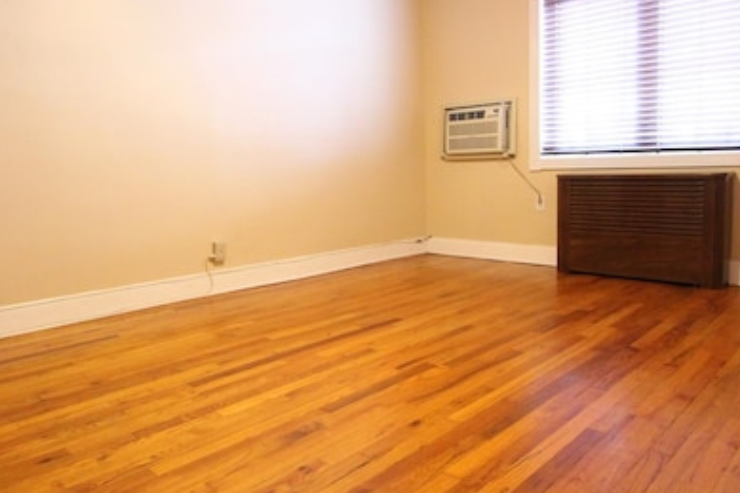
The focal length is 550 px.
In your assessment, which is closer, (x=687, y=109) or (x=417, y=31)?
(x=687, y=109)

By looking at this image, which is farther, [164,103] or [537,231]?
[537,231]

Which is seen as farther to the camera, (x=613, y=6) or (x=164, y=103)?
(x=613, y=6)

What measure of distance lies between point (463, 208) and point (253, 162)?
6.35 feet

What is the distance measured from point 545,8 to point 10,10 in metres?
3.47

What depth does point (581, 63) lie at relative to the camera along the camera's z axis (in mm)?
3958

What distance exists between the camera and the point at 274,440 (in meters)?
1.52

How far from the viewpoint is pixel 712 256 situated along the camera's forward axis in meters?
3.32

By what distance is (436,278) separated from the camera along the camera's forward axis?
12.3 ft

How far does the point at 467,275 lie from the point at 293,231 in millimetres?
1235

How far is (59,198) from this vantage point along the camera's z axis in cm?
263

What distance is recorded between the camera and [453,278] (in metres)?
3.74

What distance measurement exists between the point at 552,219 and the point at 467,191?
753 mm

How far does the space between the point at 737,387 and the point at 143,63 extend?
3005mm

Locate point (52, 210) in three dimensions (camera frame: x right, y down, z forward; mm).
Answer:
(-1586, -182, 2604)

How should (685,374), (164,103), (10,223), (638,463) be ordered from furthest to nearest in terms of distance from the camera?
(164,103) → (10,223) → (685,374) → (638,463)

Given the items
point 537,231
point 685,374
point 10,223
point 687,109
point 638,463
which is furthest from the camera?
point 537,231

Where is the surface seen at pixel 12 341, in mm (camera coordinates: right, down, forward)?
(-1641, 432, 2415)

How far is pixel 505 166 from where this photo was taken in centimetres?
438

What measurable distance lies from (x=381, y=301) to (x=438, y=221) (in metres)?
1.87

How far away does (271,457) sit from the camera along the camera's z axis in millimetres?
1427

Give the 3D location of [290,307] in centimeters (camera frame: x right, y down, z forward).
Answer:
(-45, 33, 302)

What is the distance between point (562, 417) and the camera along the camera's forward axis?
1668mm
